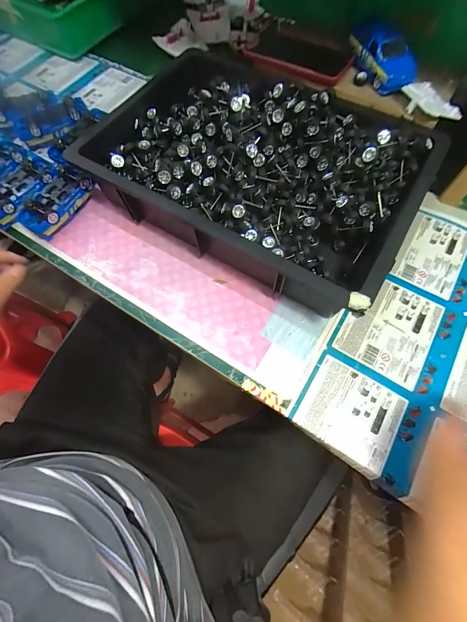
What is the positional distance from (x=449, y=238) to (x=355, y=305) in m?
0.292

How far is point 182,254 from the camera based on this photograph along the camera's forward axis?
1.409 feet

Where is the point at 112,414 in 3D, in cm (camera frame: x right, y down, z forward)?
(-20.3, 17.5, 46.9)

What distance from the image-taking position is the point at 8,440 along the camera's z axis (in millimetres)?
409

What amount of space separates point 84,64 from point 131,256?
0.645 m

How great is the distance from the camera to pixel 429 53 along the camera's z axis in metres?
0.530

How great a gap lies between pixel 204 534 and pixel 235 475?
0.252ft

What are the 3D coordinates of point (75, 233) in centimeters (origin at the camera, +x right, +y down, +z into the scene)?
(-26.0, -12.8, 45.9)

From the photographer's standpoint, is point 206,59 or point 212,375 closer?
point 206,59

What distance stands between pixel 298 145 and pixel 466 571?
1.623ft

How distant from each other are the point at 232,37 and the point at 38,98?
53.9 cm

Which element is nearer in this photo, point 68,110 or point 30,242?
point 30,242

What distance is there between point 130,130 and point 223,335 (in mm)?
368

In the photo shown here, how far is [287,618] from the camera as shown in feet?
1.632

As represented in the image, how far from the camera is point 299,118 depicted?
386mm

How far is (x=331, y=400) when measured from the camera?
0.345 m

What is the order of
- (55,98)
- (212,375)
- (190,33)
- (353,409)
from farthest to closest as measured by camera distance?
(212,375)
(190,33)
(55,98)
(353,409)

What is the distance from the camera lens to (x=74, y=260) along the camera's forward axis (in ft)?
1.433

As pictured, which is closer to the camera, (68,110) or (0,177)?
(0,177)

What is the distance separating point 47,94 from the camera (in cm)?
59.9

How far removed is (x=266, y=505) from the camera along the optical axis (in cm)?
37.9

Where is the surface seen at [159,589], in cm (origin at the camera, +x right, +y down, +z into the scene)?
(-6.9, 25.8, 25.8)

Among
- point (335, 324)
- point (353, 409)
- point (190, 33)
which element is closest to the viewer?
point (353, 409)
